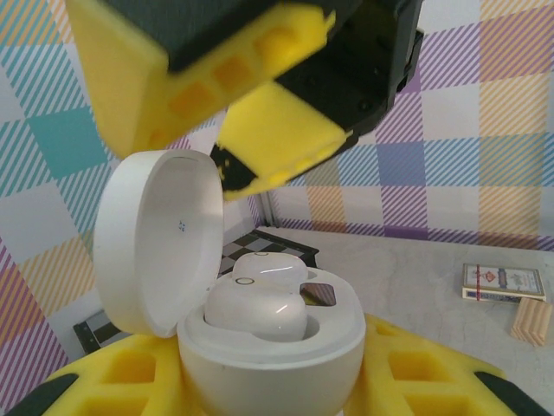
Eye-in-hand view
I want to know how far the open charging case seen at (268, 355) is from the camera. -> Its depth is about 54 mm.
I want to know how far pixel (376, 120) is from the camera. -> Its depth is about 143 mm.
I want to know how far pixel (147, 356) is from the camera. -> Its depth is about 66 mm.
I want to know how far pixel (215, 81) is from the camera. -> Its depth is about 74 mm.
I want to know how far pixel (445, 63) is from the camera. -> Its depth is about 552 mm.
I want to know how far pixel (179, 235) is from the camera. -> Its depth is about 84 mm.
